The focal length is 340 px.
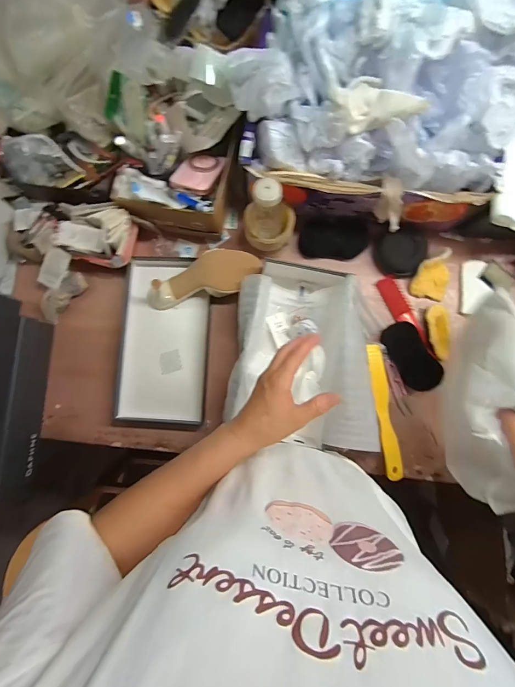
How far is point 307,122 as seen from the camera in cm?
47.7

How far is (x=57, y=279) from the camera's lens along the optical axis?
0.636 metres

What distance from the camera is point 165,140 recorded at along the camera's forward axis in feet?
1.720

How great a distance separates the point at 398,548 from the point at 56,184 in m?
0.754

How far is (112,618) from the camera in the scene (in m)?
0.224

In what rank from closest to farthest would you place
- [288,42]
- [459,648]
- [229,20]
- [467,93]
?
[459,648] → [467,93] → [288,42] → [229,20]

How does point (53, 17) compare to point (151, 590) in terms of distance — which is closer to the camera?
point (151, 590)

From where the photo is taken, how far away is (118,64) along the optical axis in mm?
518

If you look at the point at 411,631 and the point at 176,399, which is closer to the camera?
the point at 411,631

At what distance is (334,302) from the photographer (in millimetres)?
587

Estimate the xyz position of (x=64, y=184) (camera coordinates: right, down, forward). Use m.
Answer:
(-0.367, -0.303, 0.613)

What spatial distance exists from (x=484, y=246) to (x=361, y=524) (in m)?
0.607

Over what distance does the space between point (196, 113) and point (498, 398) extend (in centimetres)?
67.5

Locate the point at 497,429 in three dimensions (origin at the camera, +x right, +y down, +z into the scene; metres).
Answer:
(0.312, 0.110, 0.464)

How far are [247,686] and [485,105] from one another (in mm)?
662

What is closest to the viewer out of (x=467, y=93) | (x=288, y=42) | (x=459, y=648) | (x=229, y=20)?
(x=459, y=648)

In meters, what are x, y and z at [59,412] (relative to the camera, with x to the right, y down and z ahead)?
(-0.382, 0.131, 0.647)

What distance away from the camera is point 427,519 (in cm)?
120.2

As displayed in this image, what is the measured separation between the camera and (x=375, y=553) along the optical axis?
10.81 inches

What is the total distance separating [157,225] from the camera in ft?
2.066

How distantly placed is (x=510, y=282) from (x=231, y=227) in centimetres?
53.4

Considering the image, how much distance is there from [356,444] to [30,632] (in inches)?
16.47

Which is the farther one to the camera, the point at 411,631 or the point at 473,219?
the point at 473,219
